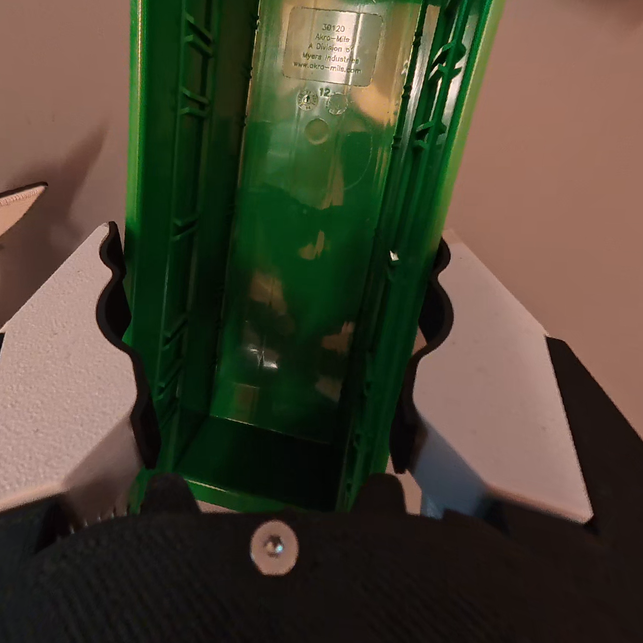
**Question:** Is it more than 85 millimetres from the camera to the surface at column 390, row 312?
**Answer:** Yes

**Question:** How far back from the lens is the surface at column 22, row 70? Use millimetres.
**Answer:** 274 millimetres, roughly.

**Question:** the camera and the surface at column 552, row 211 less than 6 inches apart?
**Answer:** No

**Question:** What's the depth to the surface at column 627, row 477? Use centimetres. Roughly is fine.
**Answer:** That's 7 centimetres.

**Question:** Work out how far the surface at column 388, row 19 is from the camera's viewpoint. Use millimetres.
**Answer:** Depth: 170 millimetres.

